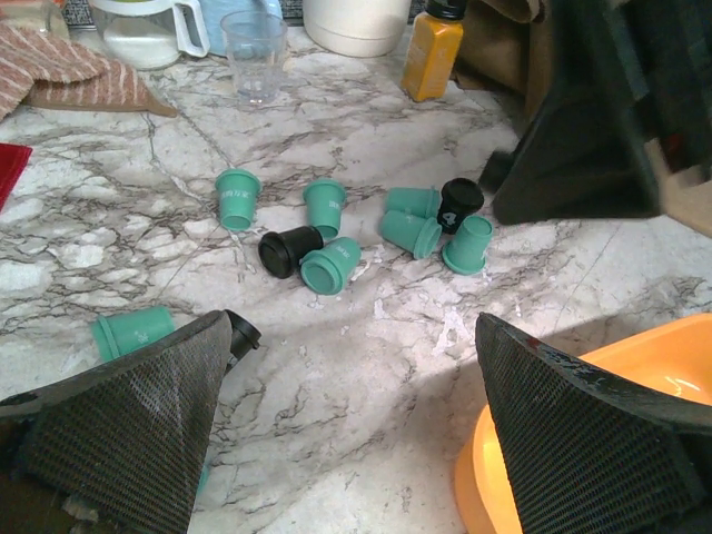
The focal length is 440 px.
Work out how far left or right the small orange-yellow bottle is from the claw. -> Right 9.0 cm
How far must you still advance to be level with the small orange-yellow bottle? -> 38.5 cm
